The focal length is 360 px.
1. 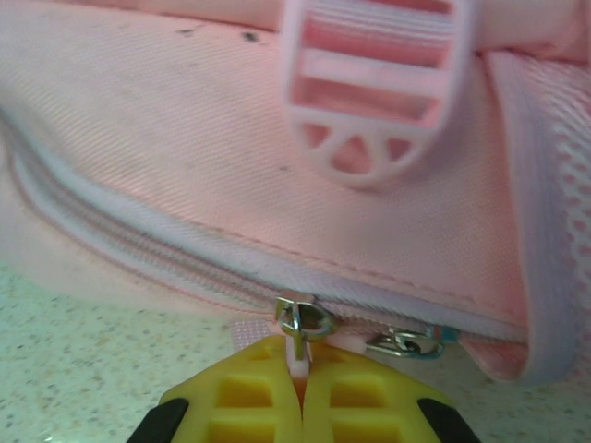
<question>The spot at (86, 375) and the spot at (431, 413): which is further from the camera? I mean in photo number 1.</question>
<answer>The spot at (86, 375).</answer>
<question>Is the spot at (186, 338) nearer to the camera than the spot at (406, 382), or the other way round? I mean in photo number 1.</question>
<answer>The spot at (406, 382).</answer>
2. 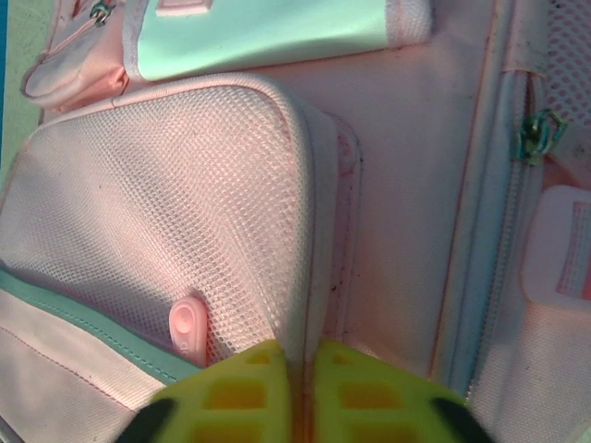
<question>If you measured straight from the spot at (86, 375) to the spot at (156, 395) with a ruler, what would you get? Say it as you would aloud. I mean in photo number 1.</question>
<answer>Thirty-eight millimetres.</answer>
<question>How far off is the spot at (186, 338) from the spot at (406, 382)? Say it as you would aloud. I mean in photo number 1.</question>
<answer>One hundred forty-one millimetres.</answer>
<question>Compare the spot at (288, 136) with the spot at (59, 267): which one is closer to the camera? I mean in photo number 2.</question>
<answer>The spot at (288, 136).</answer>
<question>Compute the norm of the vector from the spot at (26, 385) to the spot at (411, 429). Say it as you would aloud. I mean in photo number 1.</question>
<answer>Two hundred one millimetres.</answer>
